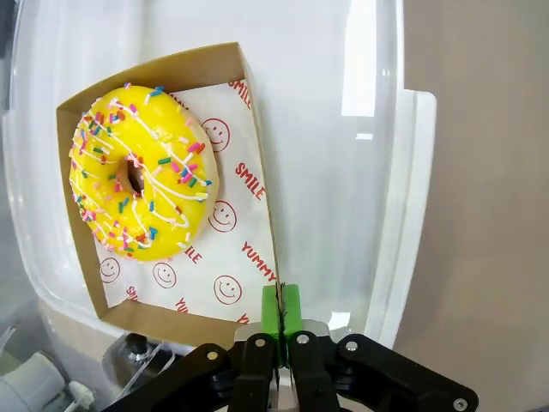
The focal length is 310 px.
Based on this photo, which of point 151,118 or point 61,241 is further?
point 61,241

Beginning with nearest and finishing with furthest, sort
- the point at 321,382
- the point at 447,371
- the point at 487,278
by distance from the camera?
the point at 321,382 → the point at 487,278 → the point at 447,371

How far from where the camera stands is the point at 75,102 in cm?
14.5

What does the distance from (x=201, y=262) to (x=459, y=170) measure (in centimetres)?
15.6

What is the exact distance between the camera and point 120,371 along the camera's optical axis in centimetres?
16.5

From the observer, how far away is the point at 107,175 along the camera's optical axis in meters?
0.15

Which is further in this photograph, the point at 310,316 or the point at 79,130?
the point at 310,316

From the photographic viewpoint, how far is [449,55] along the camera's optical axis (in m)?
0.13

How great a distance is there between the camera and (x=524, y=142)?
135 mm

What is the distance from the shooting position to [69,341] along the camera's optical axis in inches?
10.68

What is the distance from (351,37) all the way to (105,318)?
9.34 inches

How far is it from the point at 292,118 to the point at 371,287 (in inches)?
3.94

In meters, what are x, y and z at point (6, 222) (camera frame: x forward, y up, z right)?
(0.241, -0.014, -0.284)

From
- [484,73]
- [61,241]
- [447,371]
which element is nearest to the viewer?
[484,73]

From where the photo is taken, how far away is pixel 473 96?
0.447 feet

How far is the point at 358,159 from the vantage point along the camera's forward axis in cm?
15.3

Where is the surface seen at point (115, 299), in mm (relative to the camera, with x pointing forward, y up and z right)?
(198, -65, -115)

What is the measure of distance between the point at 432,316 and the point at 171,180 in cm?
17.6

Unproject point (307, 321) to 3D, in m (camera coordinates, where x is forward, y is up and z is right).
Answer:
(0.117, -0.044, 0.013)

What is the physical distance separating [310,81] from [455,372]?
22.5cm

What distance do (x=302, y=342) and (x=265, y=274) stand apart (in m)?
0.07

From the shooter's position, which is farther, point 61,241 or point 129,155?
point 61,241

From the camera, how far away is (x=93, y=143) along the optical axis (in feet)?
0.48
